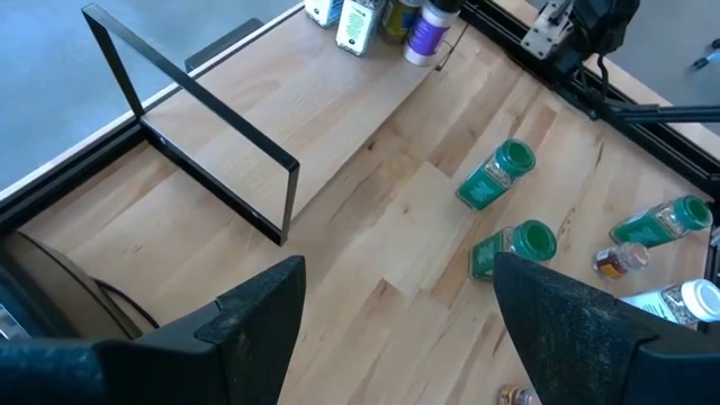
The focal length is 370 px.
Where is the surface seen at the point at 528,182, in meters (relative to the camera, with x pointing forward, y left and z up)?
(0.551, -0.252, 0.035)

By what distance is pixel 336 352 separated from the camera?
0.381 m

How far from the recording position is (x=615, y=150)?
25.15 inches

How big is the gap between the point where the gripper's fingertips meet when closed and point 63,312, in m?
0.221

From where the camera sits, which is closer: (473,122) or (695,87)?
(473,122)

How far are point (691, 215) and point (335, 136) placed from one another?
0.456 metres

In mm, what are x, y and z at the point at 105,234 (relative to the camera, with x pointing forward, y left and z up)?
(371, 264, -30)

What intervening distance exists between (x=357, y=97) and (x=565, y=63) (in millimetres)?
410

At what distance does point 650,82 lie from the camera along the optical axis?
2.281 m

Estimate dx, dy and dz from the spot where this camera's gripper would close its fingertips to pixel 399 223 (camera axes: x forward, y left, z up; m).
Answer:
(0.354, -0.038, -0.003)

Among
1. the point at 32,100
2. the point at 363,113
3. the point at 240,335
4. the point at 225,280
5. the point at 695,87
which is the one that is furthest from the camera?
the point at 695,87

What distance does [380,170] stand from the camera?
1.608 ft

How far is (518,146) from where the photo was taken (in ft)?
1.385

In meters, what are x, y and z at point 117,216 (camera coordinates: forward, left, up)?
(0.381, 0.258, -0.011)

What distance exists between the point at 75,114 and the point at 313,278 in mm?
1288

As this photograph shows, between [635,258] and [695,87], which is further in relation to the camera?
[695,87]

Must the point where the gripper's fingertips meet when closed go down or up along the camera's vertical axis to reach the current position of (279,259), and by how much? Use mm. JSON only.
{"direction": "down", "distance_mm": 41}

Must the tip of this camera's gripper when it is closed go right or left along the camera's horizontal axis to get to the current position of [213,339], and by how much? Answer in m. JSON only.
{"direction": "left", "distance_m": 0.034}

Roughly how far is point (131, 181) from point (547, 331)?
1.440 feet

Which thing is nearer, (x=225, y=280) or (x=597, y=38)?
(x=225, y=280)

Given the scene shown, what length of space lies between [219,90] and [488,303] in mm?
411

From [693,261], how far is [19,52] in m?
1.960

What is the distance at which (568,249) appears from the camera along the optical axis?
0.518m

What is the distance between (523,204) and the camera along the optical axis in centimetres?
53.1

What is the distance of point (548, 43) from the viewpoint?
26.60 inches

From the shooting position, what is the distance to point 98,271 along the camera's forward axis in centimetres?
35.6

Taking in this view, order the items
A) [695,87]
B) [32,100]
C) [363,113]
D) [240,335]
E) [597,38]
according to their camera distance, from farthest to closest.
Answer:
[695,87] > [32,100] > [597,38] > [363,113] > [240,335]
